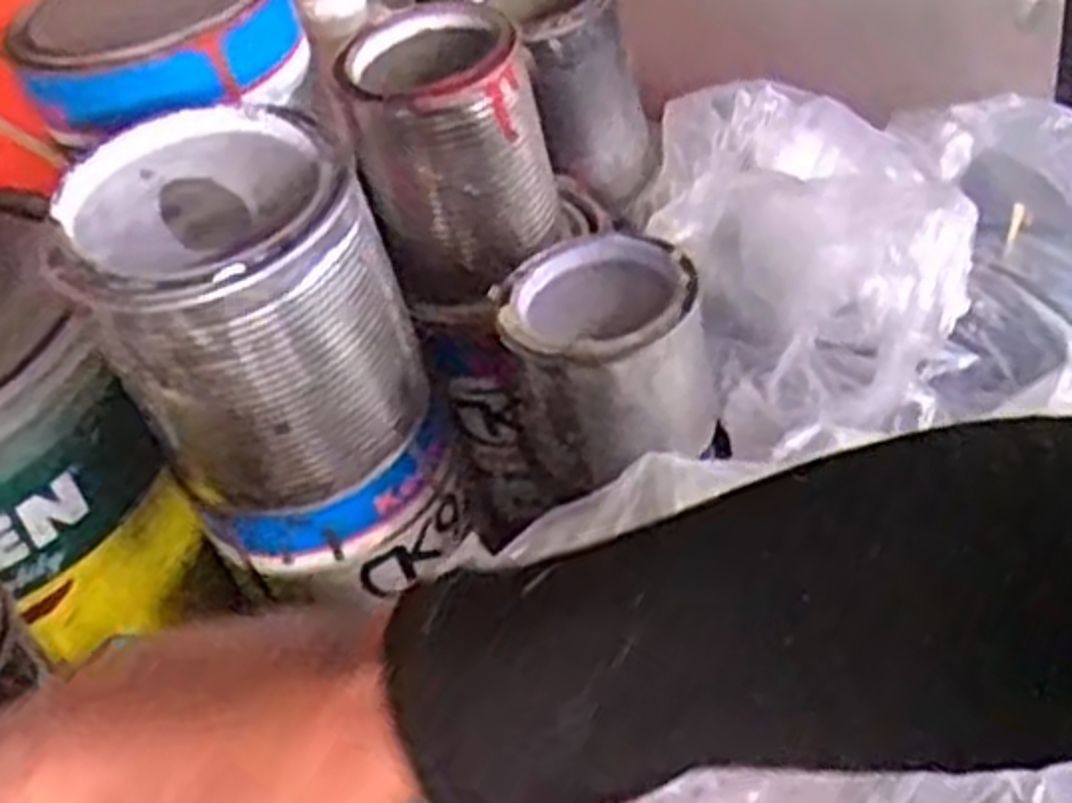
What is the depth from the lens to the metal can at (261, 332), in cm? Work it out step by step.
Opposite edges: (133, 128), (361, 481)
Actual size parallel to the image plane ≈ 14.8 cm
Size in pixels = √((361 − 133)² + (481 − 128)²) = 420 px
Focal length ≈ 1340 px
Depth = focal length × actual size ÷ size in pixels = 1340 × 14.8 ÷ 420 = 47.2 cm
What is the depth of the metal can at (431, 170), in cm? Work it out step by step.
Opposite edges: (401, 8), (499, 283)
Actual size parallel to the image plane ≈ 12.2 cm
Size in pixels = √((499 − 401)² + (283 − 8)²) = 292 px
Depth = focal length × actual size ÷ size in pixels = 1340 × 12.2 ÷ 292 = 56.0 cm
